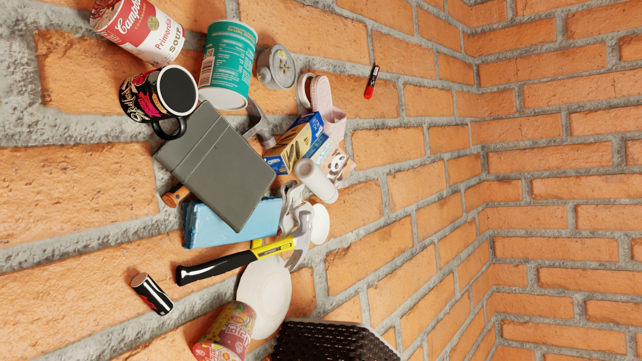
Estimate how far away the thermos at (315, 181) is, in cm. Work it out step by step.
Edges: (297, 161), (334, 202)
Physical size parallel to the image plane ≈ 13.7 cm
Apparent size = √((334 - 297)² + (202 - 161)²) = 55 px
Focal length ≈ 460 px
Distance = focal length × physical size / apparent size = 460 × 13.7 / 55 = 114.6 cm
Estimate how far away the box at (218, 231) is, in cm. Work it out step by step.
Edges: (182, 225), (279, 220)
Physical size parallel to the image plane ≈ 19.4 cm
Apparent size = √((279 - 182)² + (225 - 220)²) = 97 px
Distance = focal length × physical size / apparent size = 460 × 19.4 / 97 = 92.0 cm
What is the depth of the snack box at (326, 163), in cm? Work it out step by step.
Edges: (313, 143), (348, 175)
Physical size parallel to the image plane ≈ 12.4 cm
Apparent size = √((348 - 313)² + (175 - 143)²) = 47 px
Distance = focal length × physical size / apparent size = 460 × 12.4 / 47 = 121.4 cm
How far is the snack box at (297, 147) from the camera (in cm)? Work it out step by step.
Edges: (320, 115), (272, 168)
Physical size parallel to the image plane ≈ 17.4 cm
Apparent size = √((320 - 272)² + (168 - 115)²) = 72 px
Distance = focal length × physical size / apparent size = 460 × 17.4 / 72 = 111.2 cm
